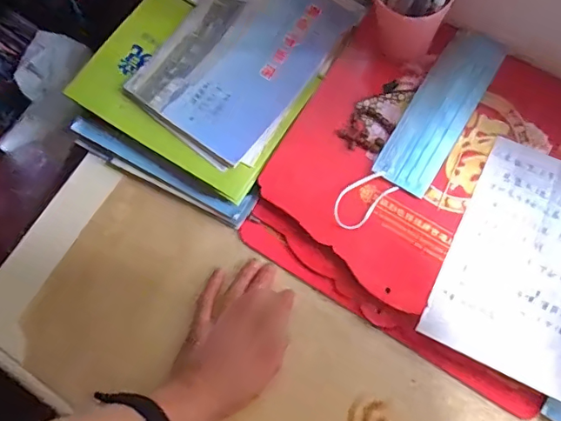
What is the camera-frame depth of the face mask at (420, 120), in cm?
50.9
